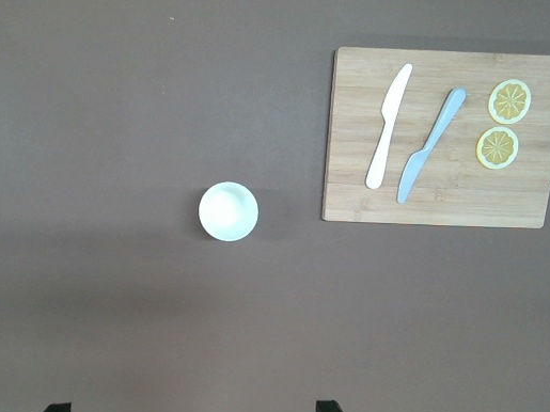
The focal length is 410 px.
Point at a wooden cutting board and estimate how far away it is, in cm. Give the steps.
Pixel: (455, 192)
Endpoints: (439, 224), (446, 51)
Size in the image = √((446 − 439)² + (224 − 51)²) = 173 px
True size ≈ 24.0 cm
Depth = focal length × true size / size in the image = 410 × 24.0 / 173 = 56.9 cm
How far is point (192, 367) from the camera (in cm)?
66.3
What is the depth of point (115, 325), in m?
0.648
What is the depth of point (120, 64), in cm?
57.2
